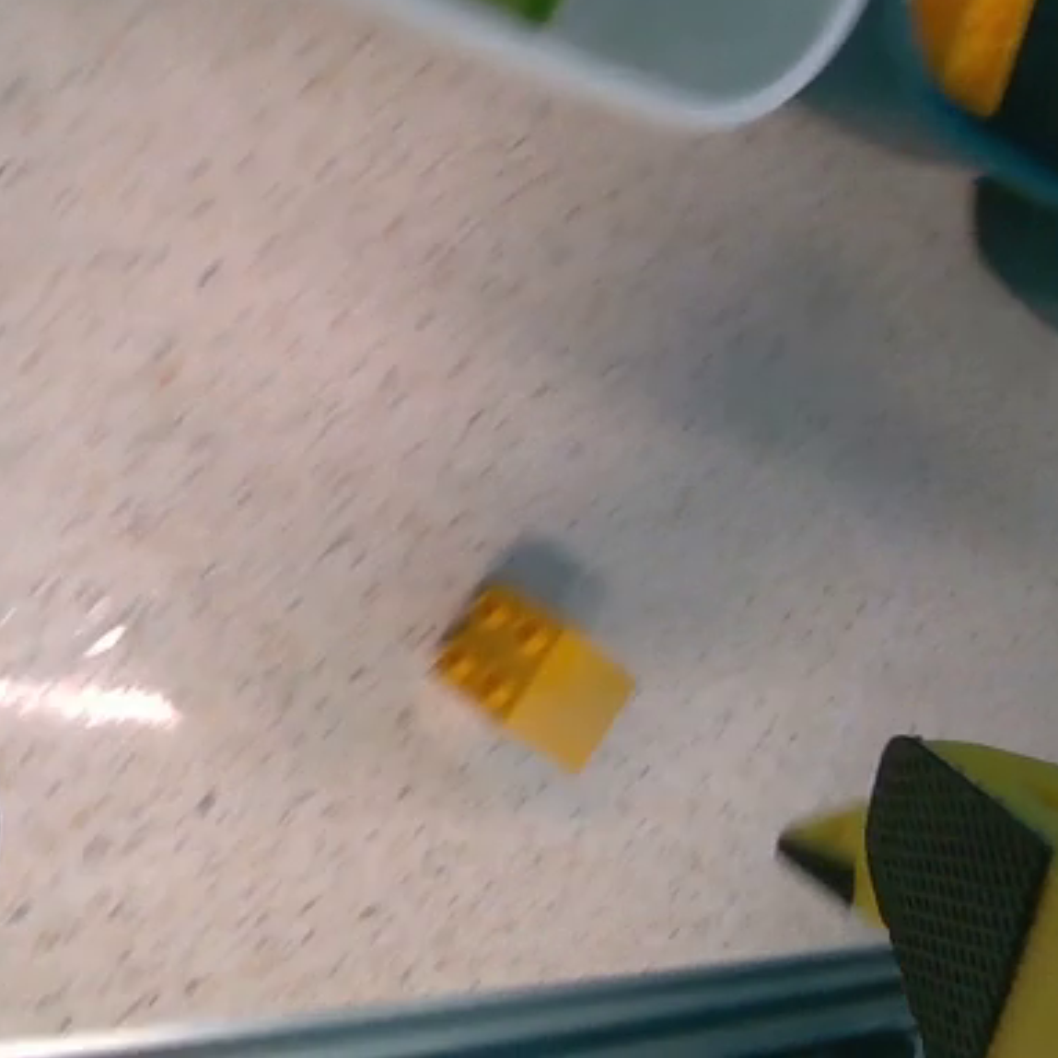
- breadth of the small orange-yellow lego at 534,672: 1.2 in
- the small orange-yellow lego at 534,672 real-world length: 2.0 in
